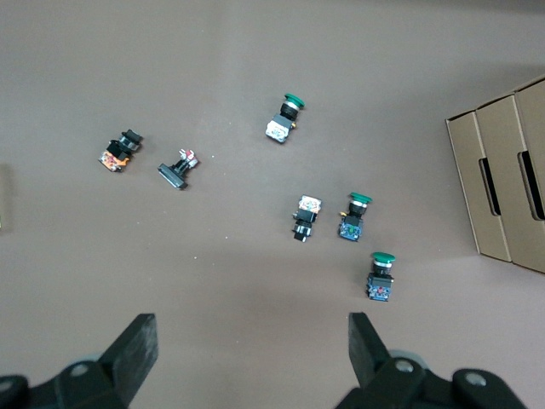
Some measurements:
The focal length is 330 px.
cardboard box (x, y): [511, 183]
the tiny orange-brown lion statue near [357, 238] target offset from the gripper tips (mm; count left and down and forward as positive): No tiny orange-brown lion statue visible
